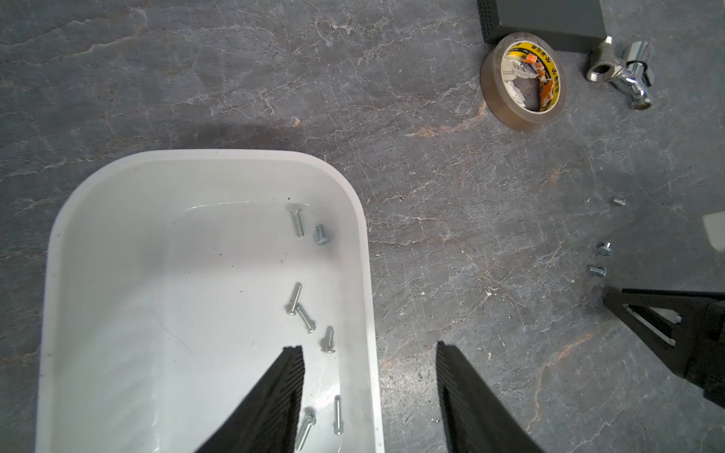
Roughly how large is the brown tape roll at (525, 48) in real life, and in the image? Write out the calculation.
Actual span ≈ 9.7 cm
Edges: (506, 36), (540, 125)
Span in the image = √((540 - 506)² + (125 - 36)²) = 95 px
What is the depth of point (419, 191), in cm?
24.7
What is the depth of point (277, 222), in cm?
21.0
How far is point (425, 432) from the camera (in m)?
0.219
